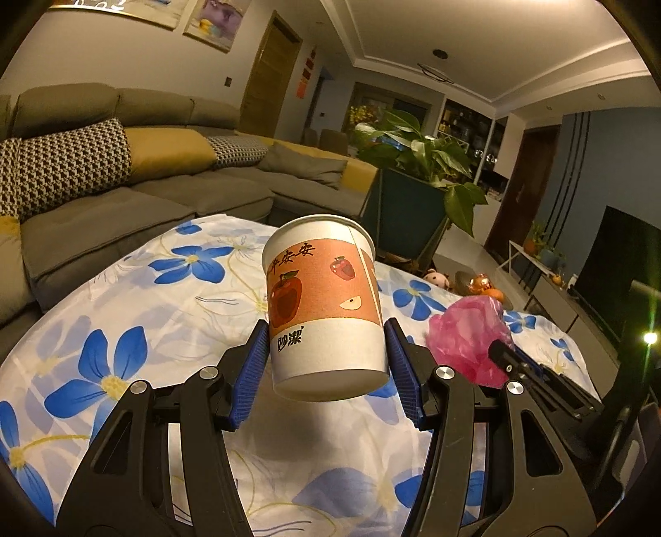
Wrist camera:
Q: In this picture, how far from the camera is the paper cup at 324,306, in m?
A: Estimated at 0.098 metres.
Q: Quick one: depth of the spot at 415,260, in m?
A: 0.474 metres from the camera.
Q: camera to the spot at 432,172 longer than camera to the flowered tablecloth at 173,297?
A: yes
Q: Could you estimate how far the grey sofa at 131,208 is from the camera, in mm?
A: It's about 630 millimetres away.
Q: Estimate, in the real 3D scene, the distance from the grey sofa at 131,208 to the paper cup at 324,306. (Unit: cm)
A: Looks like 86.2 centimetres.
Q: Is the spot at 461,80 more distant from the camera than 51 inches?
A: yes
